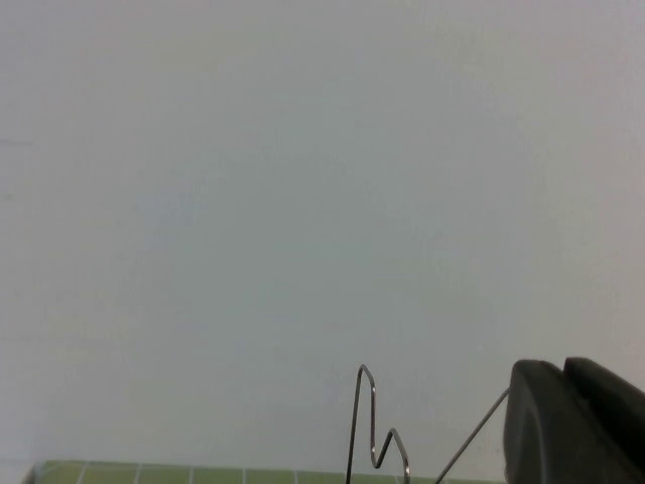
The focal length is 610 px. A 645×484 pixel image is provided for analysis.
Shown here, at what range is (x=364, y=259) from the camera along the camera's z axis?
0.562 meters

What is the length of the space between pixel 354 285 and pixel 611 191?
0.246m

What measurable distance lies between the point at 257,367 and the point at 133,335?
12.2 centimetres

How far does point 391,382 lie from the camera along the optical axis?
60.8 centimetres

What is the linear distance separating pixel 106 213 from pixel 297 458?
31.5cm

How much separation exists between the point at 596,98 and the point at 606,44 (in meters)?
0.044

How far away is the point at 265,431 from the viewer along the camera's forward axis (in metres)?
0.625

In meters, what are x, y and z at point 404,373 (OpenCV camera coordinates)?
(0.085, 0.123, 0.604)

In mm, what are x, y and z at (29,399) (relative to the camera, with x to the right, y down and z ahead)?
(-281, 146, 598)

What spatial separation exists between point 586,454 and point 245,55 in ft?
1.520

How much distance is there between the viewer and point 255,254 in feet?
1.818

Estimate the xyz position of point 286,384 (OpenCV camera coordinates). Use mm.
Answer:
(-32, 134, 608)

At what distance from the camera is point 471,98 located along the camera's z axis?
518mm

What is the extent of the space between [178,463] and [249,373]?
4.99 inches

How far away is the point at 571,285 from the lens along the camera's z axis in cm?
57.8

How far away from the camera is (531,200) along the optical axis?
550 mm

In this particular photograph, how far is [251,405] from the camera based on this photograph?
614mm

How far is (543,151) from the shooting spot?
1.761 ft
